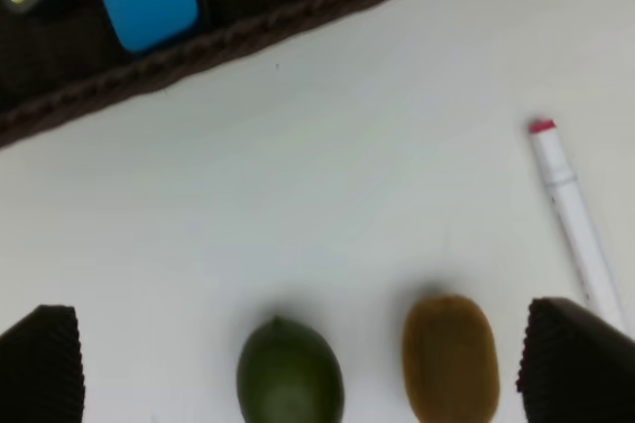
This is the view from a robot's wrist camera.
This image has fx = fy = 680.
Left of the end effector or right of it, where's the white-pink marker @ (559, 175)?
right
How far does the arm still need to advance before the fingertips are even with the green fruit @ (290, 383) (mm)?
168mm
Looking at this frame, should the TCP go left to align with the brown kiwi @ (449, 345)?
no
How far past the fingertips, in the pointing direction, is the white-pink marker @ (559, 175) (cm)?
26.3cm
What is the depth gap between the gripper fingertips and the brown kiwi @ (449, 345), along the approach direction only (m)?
0.189m
